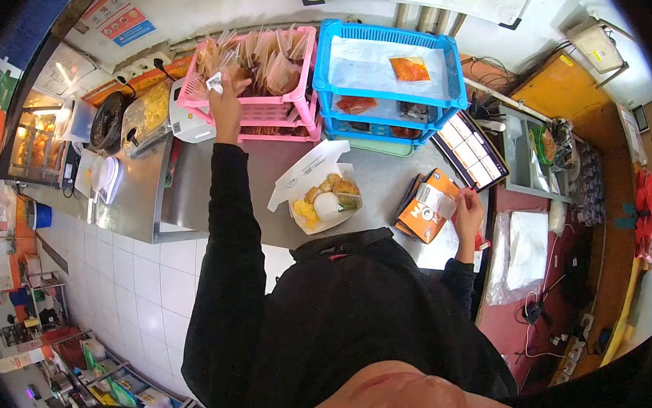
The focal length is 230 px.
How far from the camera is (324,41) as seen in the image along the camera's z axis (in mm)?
397

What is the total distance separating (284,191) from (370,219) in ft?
0.89

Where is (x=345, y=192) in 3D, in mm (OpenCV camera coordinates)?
(56, -31, 658)

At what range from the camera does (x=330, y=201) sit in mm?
666

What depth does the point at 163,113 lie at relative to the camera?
66.0cm

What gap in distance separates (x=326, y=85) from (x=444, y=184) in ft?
1.30

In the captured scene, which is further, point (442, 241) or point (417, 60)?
point (442, 241)

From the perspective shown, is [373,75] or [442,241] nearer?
[373,75]

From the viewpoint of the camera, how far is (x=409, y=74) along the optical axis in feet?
1.40

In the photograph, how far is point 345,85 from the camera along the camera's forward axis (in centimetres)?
44.2

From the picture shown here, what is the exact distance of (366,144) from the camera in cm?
70.0

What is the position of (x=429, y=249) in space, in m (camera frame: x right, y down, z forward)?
(0.330, 0.141, 0.686)

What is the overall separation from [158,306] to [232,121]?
2.05 m

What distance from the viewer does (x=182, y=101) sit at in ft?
1.37

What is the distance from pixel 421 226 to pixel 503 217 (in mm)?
325

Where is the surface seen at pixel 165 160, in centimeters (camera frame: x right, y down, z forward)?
(-58.7, -16.7, 70.0)

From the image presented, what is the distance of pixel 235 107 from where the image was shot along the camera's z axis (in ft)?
1.24

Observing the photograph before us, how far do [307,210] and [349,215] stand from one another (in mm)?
130

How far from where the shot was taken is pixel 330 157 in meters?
0.65

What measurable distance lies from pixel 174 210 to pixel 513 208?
1.27 meters
